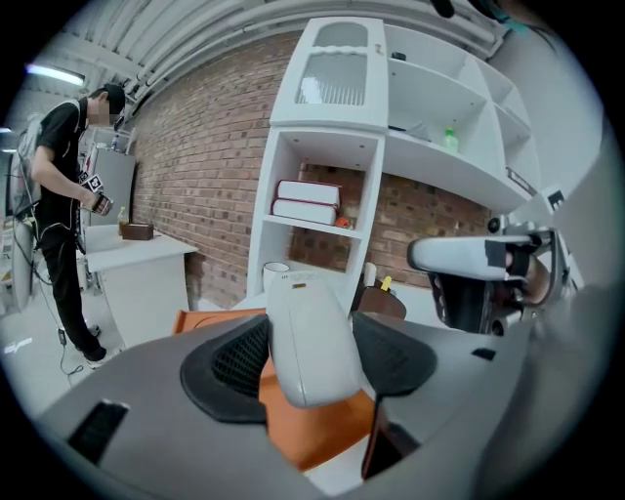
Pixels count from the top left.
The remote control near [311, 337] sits 8 cm from the camera.
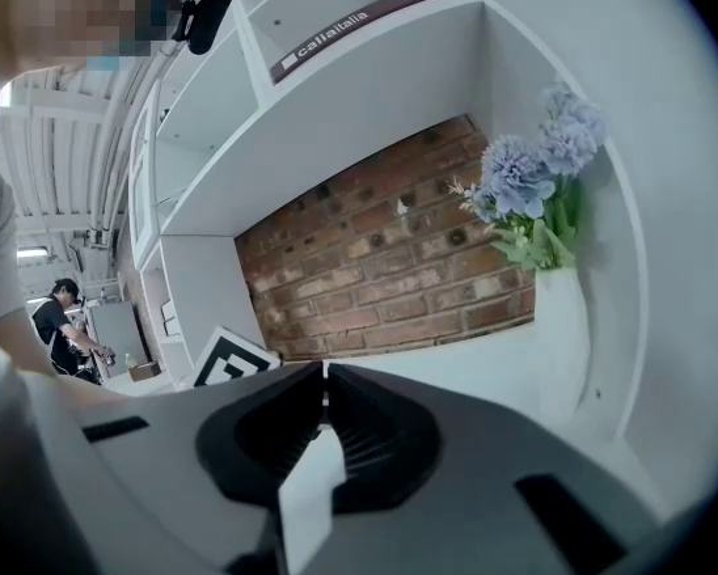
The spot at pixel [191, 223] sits 34 cm from the camera.
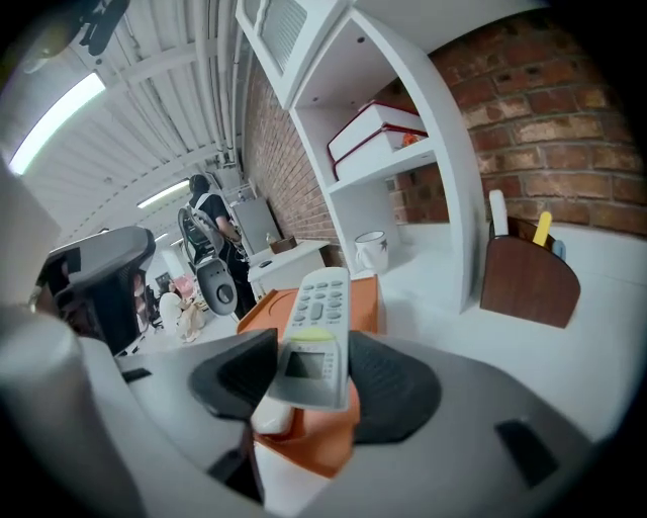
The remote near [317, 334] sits 10 cm from the camera.
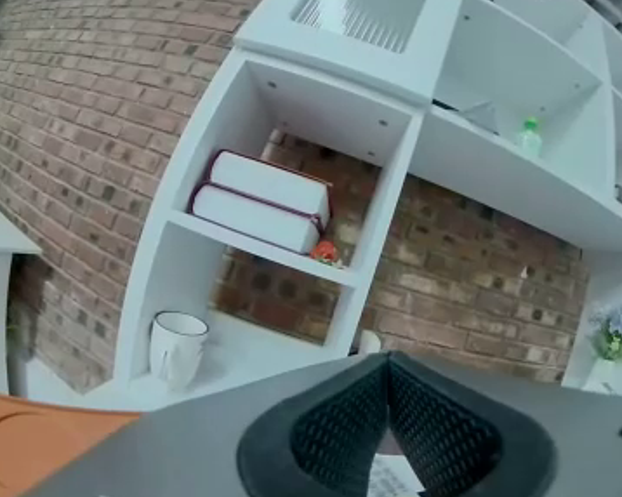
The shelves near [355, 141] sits 46 cm from the camera.
